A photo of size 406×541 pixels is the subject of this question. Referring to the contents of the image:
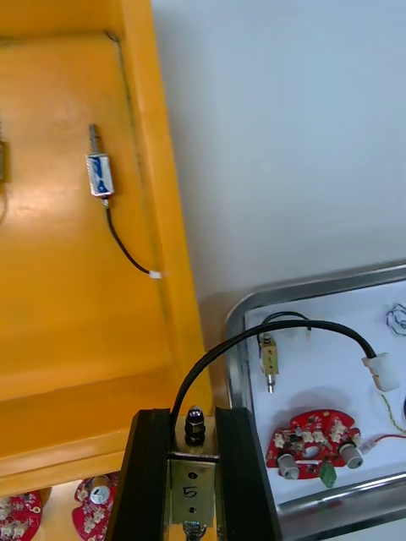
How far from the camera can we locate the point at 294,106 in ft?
0.877

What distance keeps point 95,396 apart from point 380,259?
27.5 centimetres

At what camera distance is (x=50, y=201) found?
0.826 feet

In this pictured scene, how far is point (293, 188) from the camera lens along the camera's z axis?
279 mm

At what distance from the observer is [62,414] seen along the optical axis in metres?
0.250

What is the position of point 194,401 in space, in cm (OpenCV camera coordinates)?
(-0.1, 9.5, 22.6)

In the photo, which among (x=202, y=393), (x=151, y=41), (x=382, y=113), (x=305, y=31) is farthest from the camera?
(x=382, y=113)

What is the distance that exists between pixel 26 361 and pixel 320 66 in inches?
13.32

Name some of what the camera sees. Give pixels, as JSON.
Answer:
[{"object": "black cable", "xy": [280, 327]}]

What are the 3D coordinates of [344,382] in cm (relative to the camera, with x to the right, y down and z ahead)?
(14.4, 11.6, 31.7)

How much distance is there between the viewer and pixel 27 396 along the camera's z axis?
10.86 inches

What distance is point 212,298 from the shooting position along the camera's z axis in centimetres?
28.5

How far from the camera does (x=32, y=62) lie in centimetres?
23.4

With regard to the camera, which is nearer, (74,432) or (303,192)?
(74,432)

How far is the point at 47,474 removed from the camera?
22.3 cm

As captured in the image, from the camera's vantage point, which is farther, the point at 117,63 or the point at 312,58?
the point at 312,58

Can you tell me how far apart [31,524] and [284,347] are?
266mm
